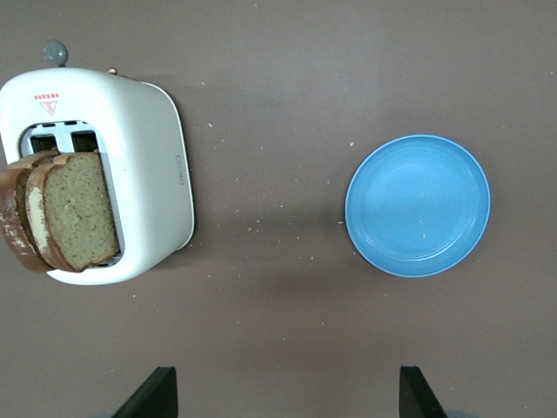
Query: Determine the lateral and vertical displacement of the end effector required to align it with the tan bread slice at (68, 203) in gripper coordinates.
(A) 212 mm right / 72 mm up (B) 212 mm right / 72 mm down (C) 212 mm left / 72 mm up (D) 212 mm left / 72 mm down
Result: C
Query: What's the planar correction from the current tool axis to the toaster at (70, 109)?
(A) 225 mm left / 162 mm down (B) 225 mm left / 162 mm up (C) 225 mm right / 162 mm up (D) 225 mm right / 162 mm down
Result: B
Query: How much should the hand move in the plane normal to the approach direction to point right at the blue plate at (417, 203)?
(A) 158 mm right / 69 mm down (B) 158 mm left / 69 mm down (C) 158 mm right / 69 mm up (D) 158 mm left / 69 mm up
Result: C
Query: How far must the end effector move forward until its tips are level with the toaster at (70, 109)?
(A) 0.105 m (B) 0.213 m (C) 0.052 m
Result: B
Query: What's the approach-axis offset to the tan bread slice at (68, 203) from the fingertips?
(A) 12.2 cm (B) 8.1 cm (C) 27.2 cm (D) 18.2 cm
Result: D
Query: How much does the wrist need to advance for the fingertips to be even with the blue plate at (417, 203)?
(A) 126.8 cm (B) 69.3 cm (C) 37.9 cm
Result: C
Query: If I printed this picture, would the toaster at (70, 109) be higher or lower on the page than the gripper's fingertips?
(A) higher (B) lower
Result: A
